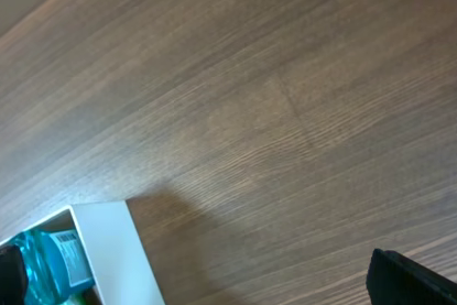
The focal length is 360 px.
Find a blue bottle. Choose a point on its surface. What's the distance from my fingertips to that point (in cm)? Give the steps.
Where the fingertips would meet: pixel (205, 264), depth ≈ 9.5 cm
Blue bottle: pixel (58, 272), depth ≈ 34.0 cm
Ahead = object depth − fingertip depth = 34.0 − 9.5 = 24.5 cm
Right of the fingertips ≈ -14.0 cm
Down from the fingertips ≈ 9.8 cm
Straight-line distance = √(ahead² + right² + down²) = √(24.5² + (-14.0)² + 9.8²) = 29.9 cm
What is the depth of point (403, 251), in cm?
33.6
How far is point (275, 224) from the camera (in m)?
0.38
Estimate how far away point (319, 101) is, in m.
0.38
